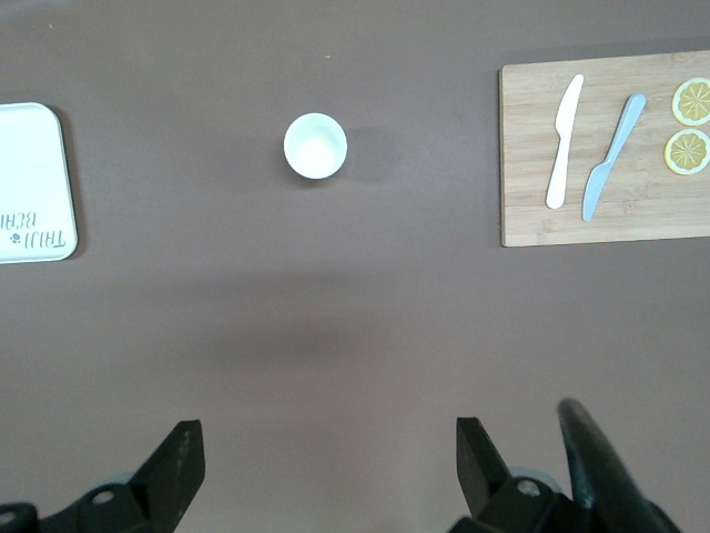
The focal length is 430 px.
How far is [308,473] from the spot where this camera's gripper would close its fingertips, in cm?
56.2

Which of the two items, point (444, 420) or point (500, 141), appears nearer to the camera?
point (500, 141)

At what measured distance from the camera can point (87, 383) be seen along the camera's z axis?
65.4 cm

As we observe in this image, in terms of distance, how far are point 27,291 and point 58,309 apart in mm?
53

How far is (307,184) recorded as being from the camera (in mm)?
601

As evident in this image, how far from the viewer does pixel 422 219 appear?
1.970 feet

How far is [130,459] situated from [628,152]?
2.802 feet

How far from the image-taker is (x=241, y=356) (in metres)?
0.638

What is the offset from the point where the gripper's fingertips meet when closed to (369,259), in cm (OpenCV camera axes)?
(2.8, -7.3, 44.7)

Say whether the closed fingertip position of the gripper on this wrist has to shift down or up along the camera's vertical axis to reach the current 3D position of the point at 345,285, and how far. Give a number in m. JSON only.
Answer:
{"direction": "up", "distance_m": 0.034}

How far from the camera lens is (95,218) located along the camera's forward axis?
2.029ft

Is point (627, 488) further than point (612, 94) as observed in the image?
No

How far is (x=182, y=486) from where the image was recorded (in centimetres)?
13.1

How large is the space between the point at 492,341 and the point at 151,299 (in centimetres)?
50.3

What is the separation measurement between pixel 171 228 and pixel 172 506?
0.551 metres

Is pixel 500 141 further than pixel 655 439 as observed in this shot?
No

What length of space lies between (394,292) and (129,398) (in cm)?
43.7

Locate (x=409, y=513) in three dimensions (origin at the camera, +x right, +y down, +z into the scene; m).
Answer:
(0.081, 0.381, 0.663)

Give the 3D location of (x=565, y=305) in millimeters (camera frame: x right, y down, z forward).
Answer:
(296, 54, 609)

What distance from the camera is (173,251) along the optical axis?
2.036ft

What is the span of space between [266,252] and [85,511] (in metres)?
0.527

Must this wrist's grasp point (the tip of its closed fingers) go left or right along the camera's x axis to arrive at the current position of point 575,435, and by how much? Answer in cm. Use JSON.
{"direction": "right", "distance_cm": 6.8}

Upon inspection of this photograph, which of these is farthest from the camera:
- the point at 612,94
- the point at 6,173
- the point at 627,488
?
the point at 6,173

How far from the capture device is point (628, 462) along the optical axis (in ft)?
2.073

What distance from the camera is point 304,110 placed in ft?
1.927

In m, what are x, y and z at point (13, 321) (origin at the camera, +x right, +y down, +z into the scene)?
(-0.522, 0.081, 0.645)

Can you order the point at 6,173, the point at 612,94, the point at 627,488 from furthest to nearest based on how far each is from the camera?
the point at 6,173
the point at 612,94
the point at 627,488
